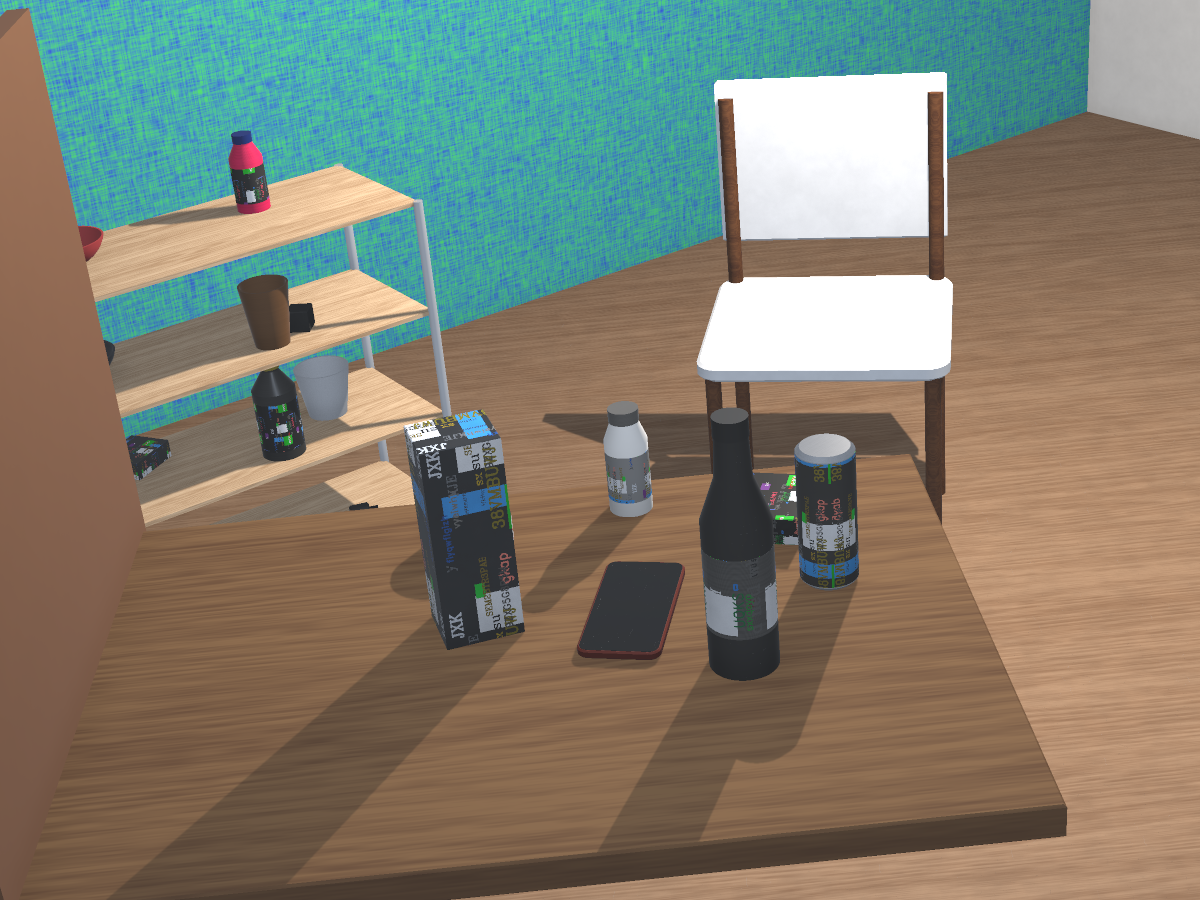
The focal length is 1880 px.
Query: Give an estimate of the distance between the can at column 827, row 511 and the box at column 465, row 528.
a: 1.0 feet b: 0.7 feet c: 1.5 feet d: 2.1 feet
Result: a: 1.0 feet
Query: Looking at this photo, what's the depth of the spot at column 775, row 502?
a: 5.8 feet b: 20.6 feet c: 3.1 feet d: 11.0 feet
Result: a: 5.8 feet
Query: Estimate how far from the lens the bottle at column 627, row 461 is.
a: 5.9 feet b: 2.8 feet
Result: a: 5.9 feet
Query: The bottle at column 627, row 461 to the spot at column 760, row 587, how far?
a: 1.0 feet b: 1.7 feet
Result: a: 1.0 feet
